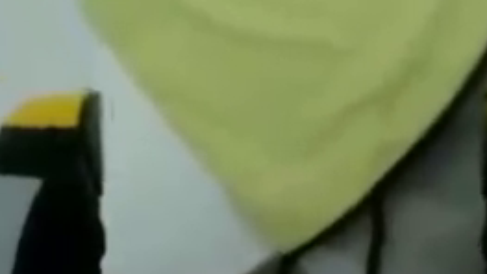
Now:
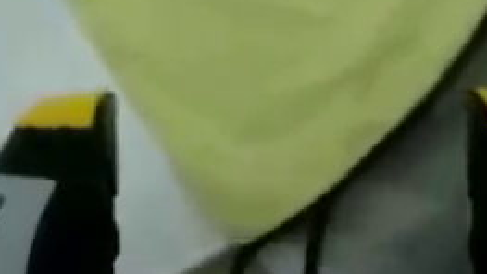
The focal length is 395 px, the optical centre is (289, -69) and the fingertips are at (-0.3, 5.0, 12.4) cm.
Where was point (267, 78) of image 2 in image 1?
[299, 107]
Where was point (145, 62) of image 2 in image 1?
[186, 98]
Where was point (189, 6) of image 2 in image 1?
[224, 48]
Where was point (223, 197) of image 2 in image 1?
[267, 213]
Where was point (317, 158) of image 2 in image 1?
[347, 174]
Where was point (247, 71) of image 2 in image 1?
[281, 102]
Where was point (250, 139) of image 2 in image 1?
[287, 161]
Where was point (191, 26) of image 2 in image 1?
[227, 65]
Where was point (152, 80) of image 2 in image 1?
[195, 114]
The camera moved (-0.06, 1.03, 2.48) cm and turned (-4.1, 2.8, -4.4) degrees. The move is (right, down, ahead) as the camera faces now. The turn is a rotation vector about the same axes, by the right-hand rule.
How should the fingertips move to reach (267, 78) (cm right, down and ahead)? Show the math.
In image 1: (299, 107)
Lens distortion: too large to triangulate
Depth by eye ~ 18.4 cm
Right of the camera ~ -1.1 cm
Down from the camera ~ 7.2 cm
Offset = (right, down, depth) - fingertips = (-1.1, 7.2, 18.4) - (-0.3, 5.0, 12.4) = (-0.8, 2.2, 6.0) cm
If I closed now, would that point be between the fingertips? no
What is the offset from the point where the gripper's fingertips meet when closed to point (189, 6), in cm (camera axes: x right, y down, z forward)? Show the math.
In image 1: (224, 48)
Lens distortion: small
Corrected for the turn = (224, 48) rotated by (4.1, -2.8, 4.4) degrees = (198, 13)
Shift in x = 198 - 189 = 9 px, too small to triangulate
Depth by eye ~ 20.1 cm
Right of the camera ~ -5.3 cm
Down from the camera ~ 4.0 cm
Offset = (right, down, depth) - fingertips = (-5.3, 4.0, 20.1) - (-0.3, 5.0, 12.4) = (-5.0, -1.0, 7.7) cm
If I closed now, would that point be between the fingertips? no
